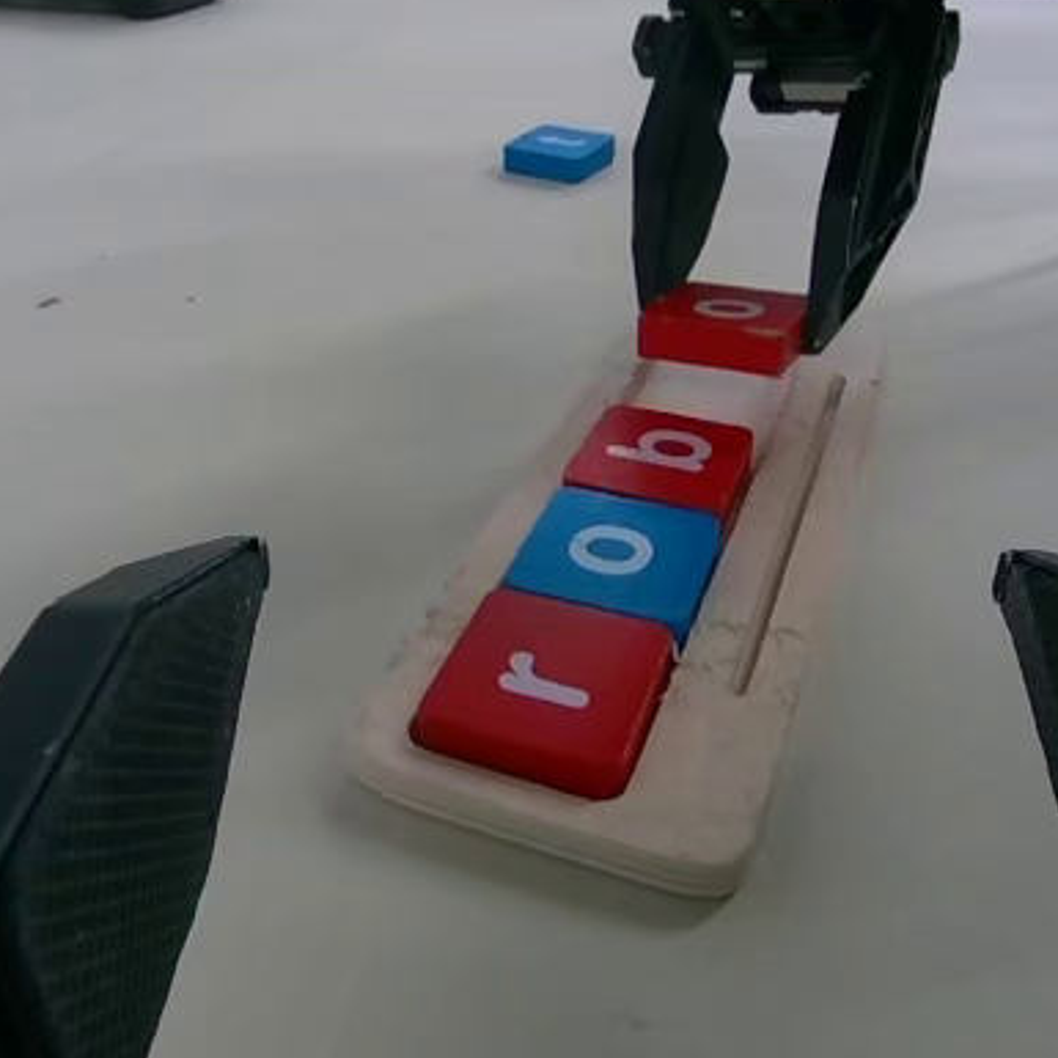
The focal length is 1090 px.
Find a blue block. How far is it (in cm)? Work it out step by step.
Location: (627, 556)
Endpoints: (534, 526), (707, 582)
Apparent size = √((707 − 534)² + (582 − 526)²) = 182 px
Real size ≈ 3.0 cm
Distance from the camera = focal length × real size ÷ apparent size = 1090 × 3.0 ÷ 182 = 18.0 cm
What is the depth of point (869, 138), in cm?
21.5
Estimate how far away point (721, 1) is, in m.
0.229
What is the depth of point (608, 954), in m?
0.132
